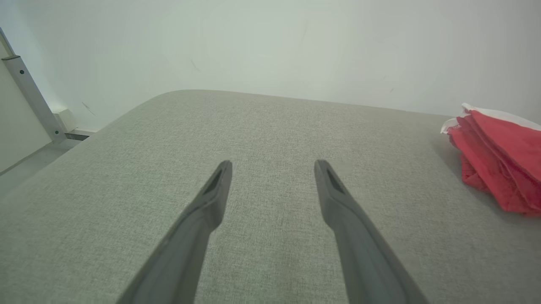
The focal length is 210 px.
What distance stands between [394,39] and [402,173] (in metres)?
0.452

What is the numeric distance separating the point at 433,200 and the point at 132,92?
84.4 centimetres

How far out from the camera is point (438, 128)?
0.353m

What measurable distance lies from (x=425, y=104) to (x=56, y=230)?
81.3cm

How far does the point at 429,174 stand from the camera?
24.9cm

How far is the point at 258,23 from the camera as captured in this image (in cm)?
53.1

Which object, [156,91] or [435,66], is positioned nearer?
[435,66]

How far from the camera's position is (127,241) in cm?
17.7

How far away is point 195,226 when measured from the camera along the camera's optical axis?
2.81 inches

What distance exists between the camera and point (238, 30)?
54.5 cm

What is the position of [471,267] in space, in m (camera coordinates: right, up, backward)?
(0.176, -0.094, -0.169)

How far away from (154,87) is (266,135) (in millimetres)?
558

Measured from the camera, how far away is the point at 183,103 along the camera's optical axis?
0.404 metres

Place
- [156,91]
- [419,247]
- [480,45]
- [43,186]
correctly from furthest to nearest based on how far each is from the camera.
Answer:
[156,91] > [480,45] > [43,186] > [419,247]

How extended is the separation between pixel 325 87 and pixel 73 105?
91.9cm

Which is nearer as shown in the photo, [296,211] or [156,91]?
[296,211]

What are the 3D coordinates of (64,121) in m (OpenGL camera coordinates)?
(-0.777, 0.147, -0.735)

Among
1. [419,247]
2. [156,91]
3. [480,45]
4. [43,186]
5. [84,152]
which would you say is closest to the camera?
[419,247]

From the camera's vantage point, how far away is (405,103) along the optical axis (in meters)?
0.599

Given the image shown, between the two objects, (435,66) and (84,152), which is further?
(435,66)

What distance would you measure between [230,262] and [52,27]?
0.910 meters

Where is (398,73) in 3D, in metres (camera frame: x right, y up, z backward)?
(0.355, 0.243, -0.556)

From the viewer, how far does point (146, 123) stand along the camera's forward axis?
0.336 m
